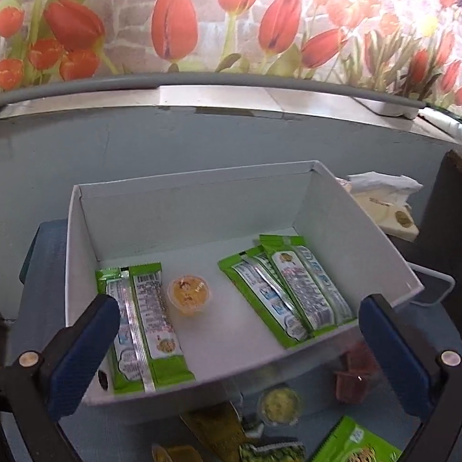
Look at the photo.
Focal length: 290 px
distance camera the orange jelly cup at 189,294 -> Approx. 288 mm
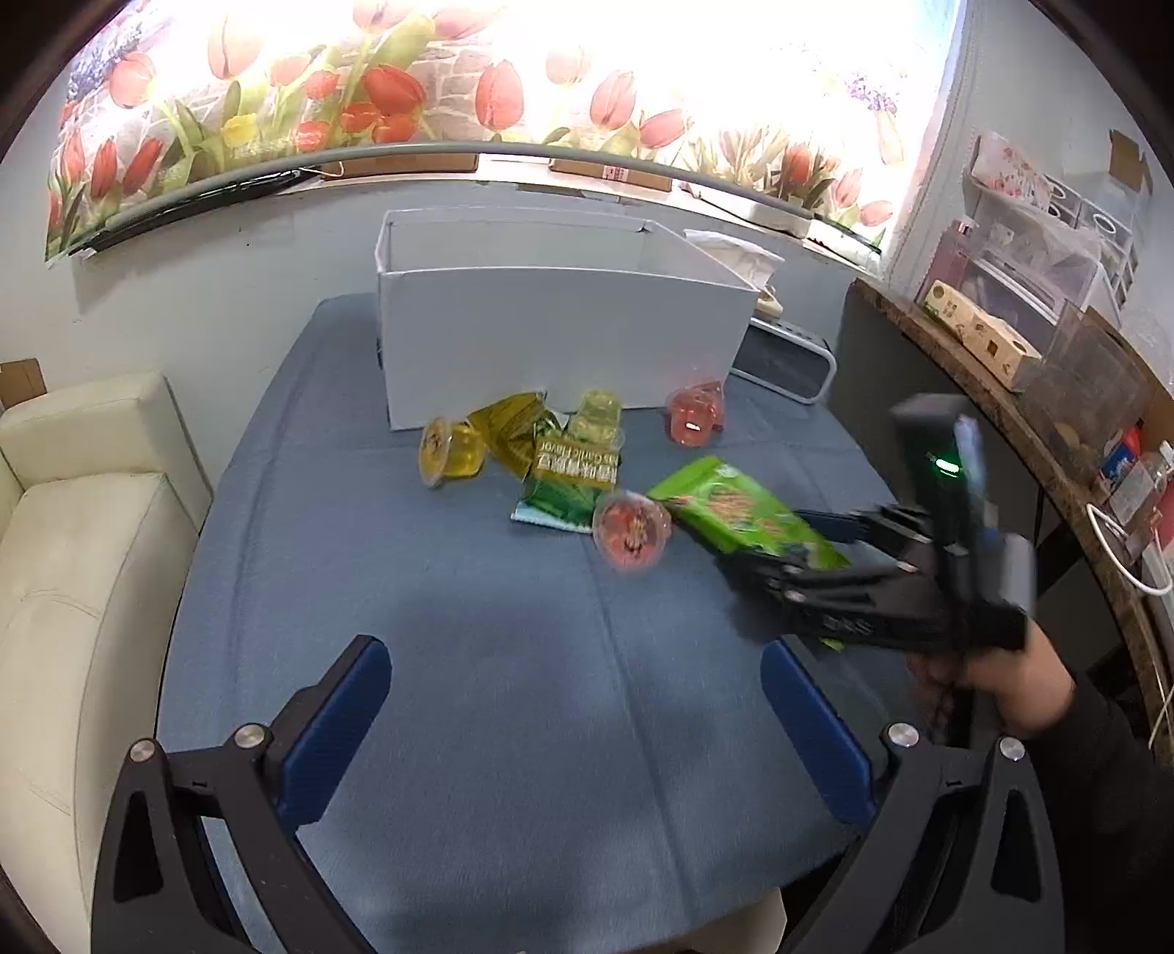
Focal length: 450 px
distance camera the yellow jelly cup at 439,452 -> Approx. 262 mm
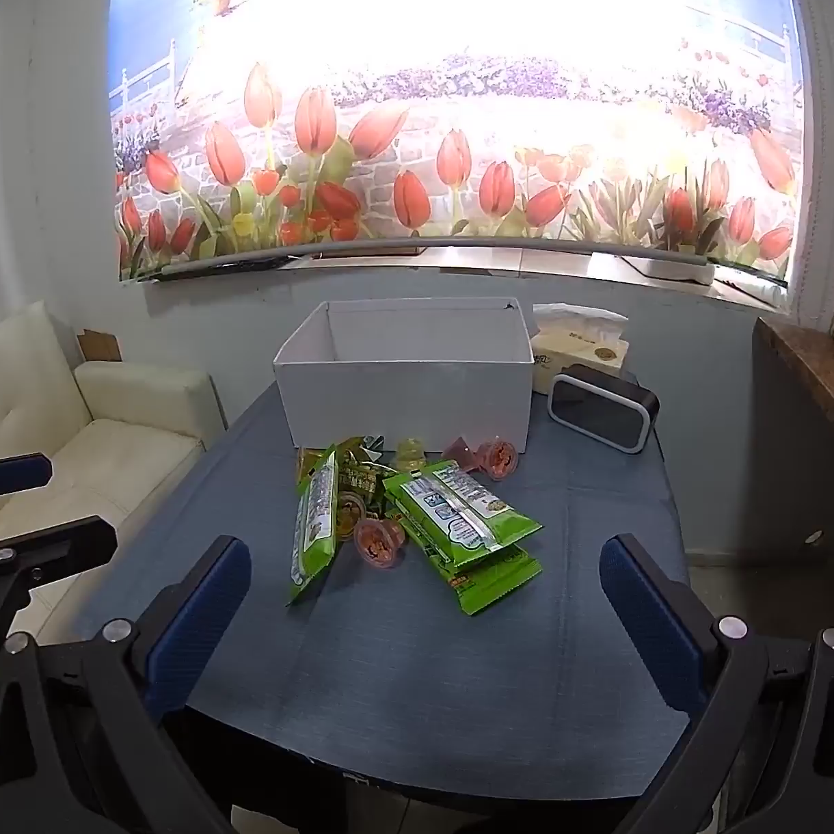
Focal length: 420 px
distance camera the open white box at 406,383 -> Approx. 446 mm
